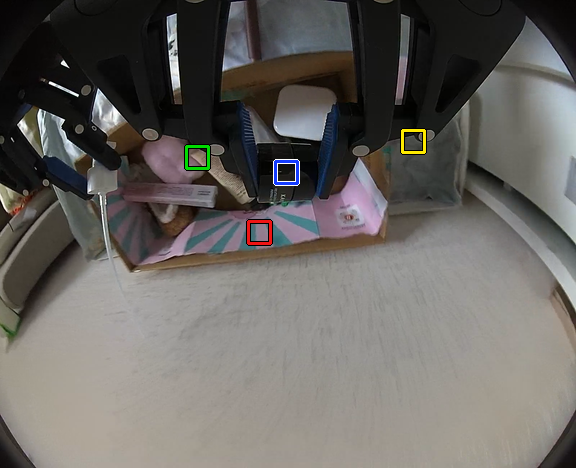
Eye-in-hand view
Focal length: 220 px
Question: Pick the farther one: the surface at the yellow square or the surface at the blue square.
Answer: The surface at the yellow square.

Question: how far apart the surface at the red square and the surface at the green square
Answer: Approximately 11.5 centimetres.

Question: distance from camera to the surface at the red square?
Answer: Approximately 23.7 centimetres.

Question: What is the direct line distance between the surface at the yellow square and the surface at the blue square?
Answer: Approximately 24.4 centimetres.

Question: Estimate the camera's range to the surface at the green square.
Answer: Approximately 23.0 centimetres.

